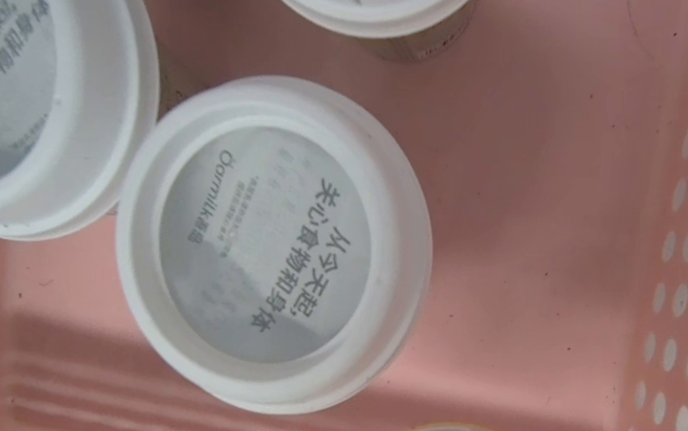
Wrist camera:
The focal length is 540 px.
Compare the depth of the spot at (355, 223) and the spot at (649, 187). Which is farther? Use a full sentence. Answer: Between the spot at (355, 223) and the spot at (649, 187), the more distant from the lens is the spot at (649, 187).
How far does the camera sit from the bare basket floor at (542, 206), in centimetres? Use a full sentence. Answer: Seen from the camera, the bare basket floor at (542, 206) lies at a depth of 18.4 centimeters.
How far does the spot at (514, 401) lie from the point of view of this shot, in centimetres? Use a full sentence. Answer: The camera is separated from the spot at (514, 401) by 17.9 centimeters.
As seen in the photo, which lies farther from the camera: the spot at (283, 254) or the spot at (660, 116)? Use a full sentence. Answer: Of the two, the spot at (283, 254) and the spot at (660, 116), the farther is the spot at (660, 116).
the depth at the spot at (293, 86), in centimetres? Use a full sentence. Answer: From the viewpoint of this photo, the spot at (293, 86) is 13.0 centimeters away.
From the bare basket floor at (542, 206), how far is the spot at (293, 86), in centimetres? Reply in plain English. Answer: Straight-line distance, the bare basket floor at (542, 206) to the spot at (293, 86): 9.9 centimeters.
